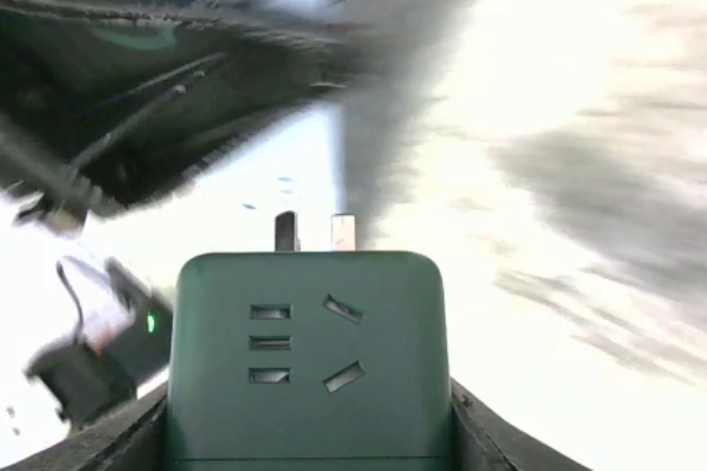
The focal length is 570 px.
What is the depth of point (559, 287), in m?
0.182
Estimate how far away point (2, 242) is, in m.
0.730
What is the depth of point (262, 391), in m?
0.106
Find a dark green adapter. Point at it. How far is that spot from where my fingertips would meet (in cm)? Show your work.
Where the fingertips would meet: pixel (314, 382), depth ≈ 14.9 cm
Dark green adapter: pixel (307, 387), depth ≈ 10.6 cm
Ahead = object depth − fingertip depth = 10.6 − 14.9 = -4.3 cm
Right of the fingertips ≈ 0.0 cm
Down from the fingertips ≈ -0.4 cm
Distance = √(ahead² + right² + down²) = √((-4.3)² + 0.0² + (-0.4)²) = 4.3 cm
